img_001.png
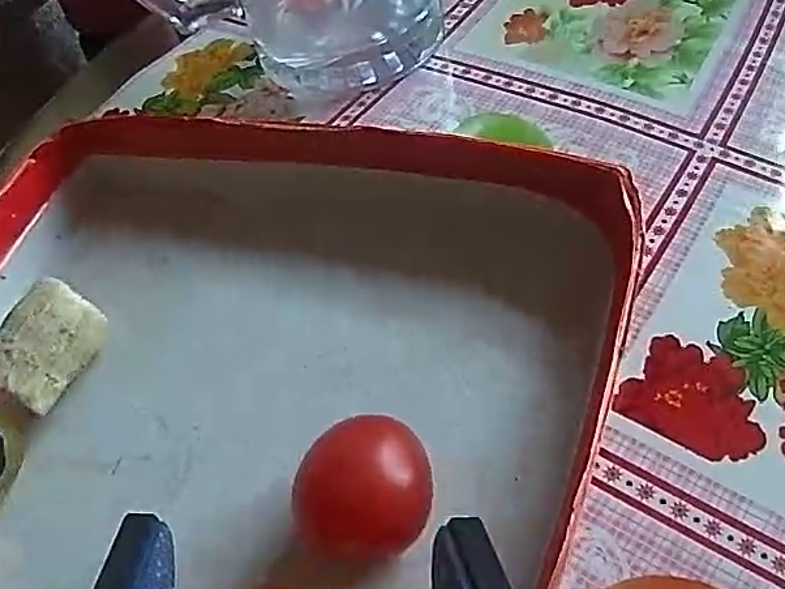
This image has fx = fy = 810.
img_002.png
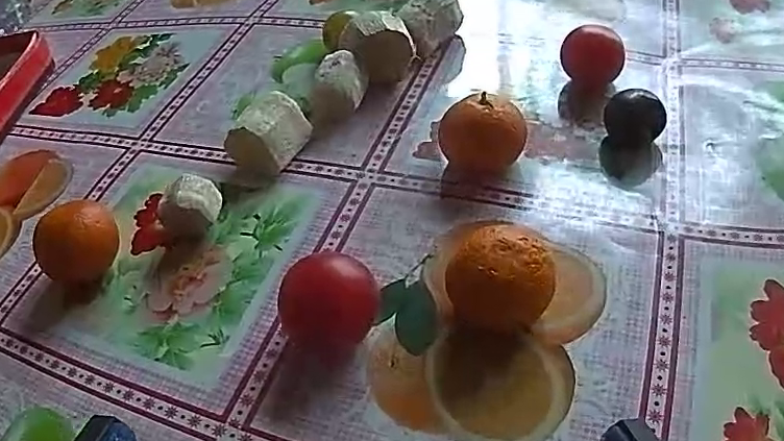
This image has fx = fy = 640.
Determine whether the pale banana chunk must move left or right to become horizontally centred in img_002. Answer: Right
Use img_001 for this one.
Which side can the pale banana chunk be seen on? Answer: Left
